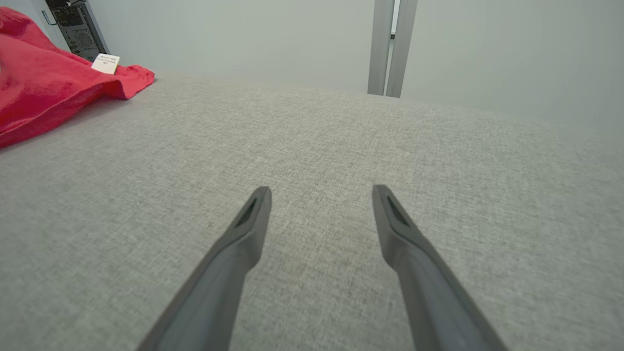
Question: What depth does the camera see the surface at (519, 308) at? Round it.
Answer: 9 cm

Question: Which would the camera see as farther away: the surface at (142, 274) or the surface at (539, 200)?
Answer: the surface at (539, 200)

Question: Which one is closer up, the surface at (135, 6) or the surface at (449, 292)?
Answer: the surface at (449, 292)

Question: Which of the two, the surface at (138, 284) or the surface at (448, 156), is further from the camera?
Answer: the surface at (448, 156)

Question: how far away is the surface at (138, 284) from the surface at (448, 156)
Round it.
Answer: 18 cm

